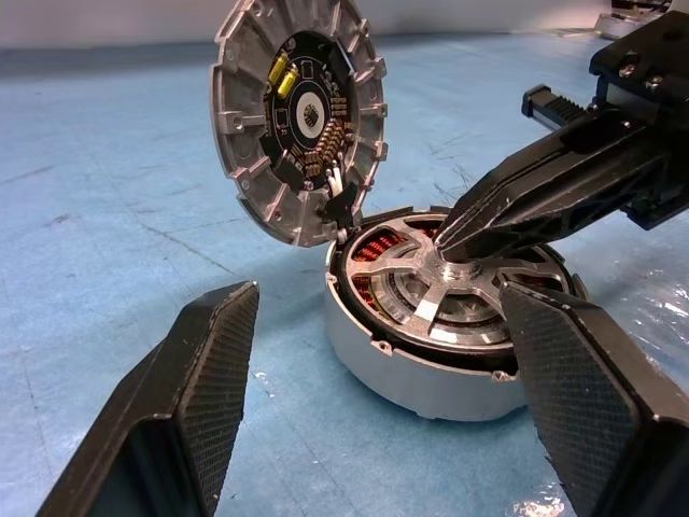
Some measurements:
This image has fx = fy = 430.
Please determine whether the lid at (x=300, y=120) is closer to the camera than the motor housing at (x=415, y=372). Return JSON.
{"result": false}

Is the spoked rotor at (x=425, y=307) more remote from the camera than the spot at (x=361, y=105)? Return JSON.
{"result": false}

depth from camera for the spot at (x=333, y=424)
Use centimetres. Return JSON.
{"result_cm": 14.1}

What's the distance from my viewpoint to the spot at (x=99, y=110), in centimetres? Return JSON.
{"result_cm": 34.5}

Which is further into the scene, the spot at (x=157, y=86) or the spot at (x=277, y=287)? Return JSON.
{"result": "spot at (x=157, y=86)"}

If I'm looking through this camera, how far away is the spot at (x=492, y=463), in centimetres? Return JSON.
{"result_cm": 13.3}

